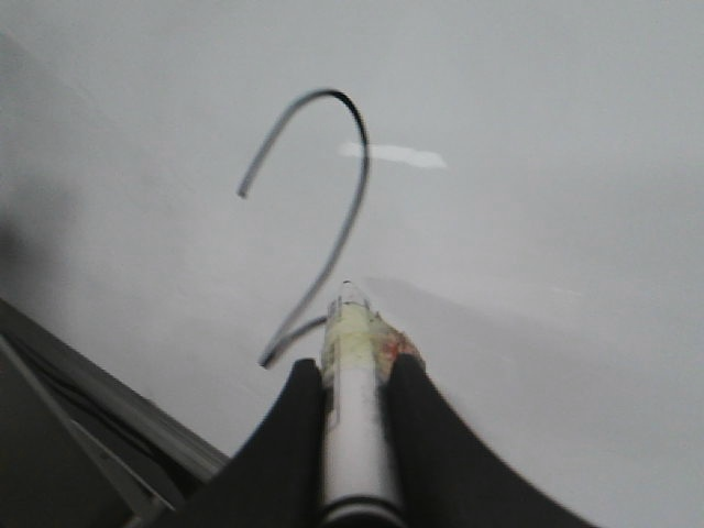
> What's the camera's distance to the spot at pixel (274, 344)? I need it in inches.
10.0 inches.
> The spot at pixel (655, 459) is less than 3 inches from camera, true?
no
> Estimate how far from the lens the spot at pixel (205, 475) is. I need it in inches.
About 11.1 inches.
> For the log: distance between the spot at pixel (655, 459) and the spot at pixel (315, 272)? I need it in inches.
roughly 5.6 inches
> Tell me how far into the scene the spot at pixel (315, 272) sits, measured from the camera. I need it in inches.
It's about 9.4 inches away.
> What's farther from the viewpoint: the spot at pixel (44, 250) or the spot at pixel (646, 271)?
The more distant is the spot at pixel (44, 250).
